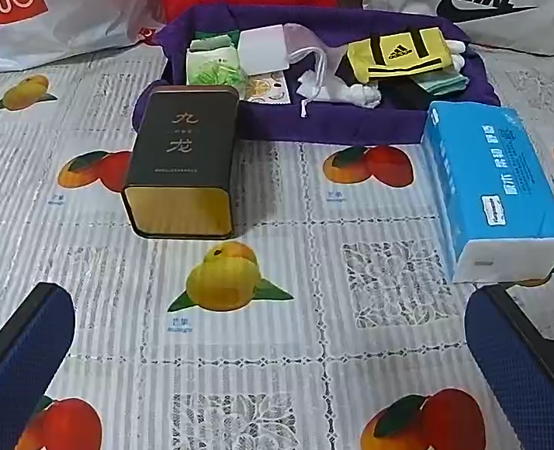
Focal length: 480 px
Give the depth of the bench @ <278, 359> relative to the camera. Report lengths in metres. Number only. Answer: 0.313
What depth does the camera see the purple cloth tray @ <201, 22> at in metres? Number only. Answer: 0.543
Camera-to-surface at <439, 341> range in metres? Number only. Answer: 0.318
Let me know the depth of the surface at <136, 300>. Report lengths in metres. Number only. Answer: 0.337
